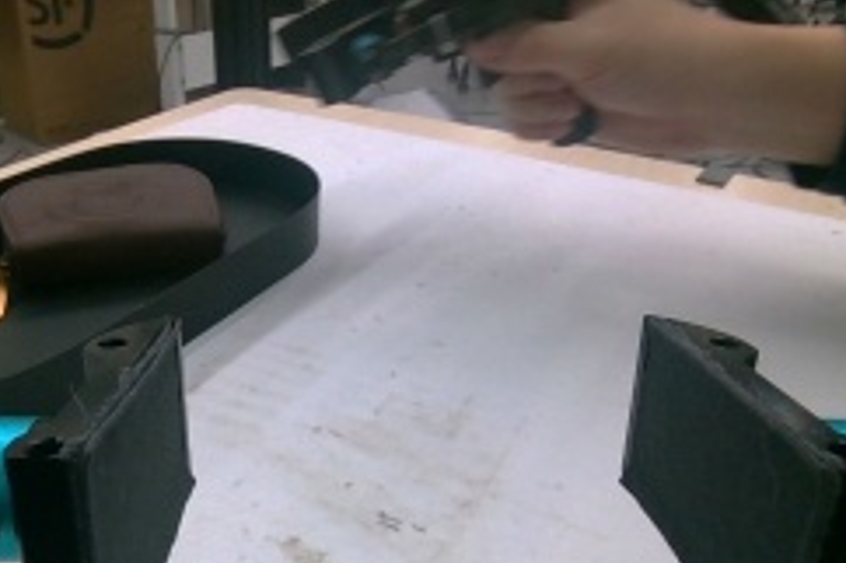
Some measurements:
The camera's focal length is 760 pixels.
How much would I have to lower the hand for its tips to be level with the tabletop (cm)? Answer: 10.4 cm
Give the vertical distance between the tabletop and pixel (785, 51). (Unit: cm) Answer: 11.5 cm
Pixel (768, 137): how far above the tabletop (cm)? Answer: 7.9 cm
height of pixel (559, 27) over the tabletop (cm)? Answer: 12.1 cm
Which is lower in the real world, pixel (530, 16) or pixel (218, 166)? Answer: Pixel (218, 166)
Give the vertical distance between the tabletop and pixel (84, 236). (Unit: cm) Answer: 2.6 cm
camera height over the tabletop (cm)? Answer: 17.0 cm
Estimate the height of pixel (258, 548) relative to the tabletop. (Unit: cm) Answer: 0.0 cm
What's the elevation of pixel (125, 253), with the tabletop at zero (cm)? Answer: 1.7 cm
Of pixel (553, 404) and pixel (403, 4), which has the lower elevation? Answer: Pixel (553, 404)
